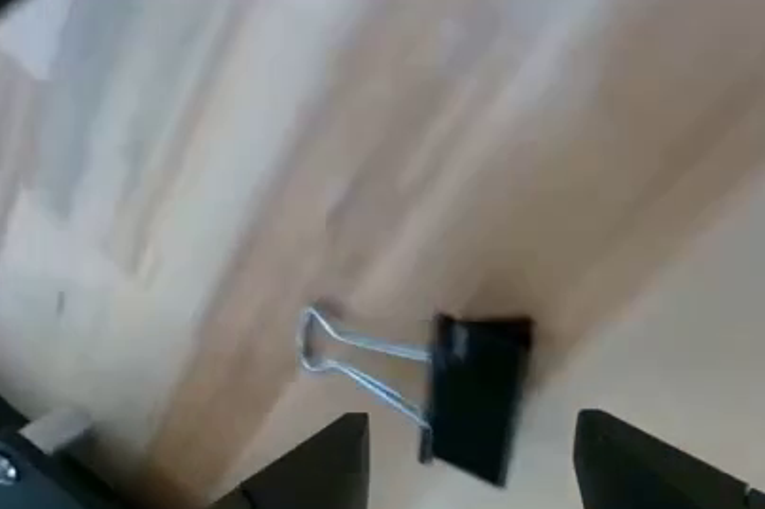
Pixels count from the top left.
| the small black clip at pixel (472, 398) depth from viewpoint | 0.130 metres. |
